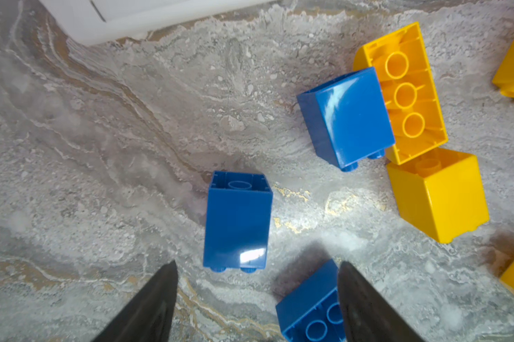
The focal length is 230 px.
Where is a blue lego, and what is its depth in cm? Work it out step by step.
Location: (240, 192)
Edge pixels: (206, 220), (269, 225)
Apparent size = sqrt((269 - 206)^2 + (225 - 220)^2) = 63 px
Real size ≈ 3.2 cm
Depth = focal length * real size / apparent size = 230 * 3.2 / 63 = 11.7 cm
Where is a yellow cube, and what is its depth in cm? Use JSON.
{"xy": [436, 184], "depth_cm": 12.4}
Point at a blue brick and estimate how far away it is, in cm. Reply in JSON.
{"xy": [309, 314], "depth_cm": 14.2}
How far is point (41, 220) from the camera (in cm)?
13.4
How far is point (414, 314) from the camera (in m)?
0.17
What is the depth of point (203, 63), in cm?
13.2
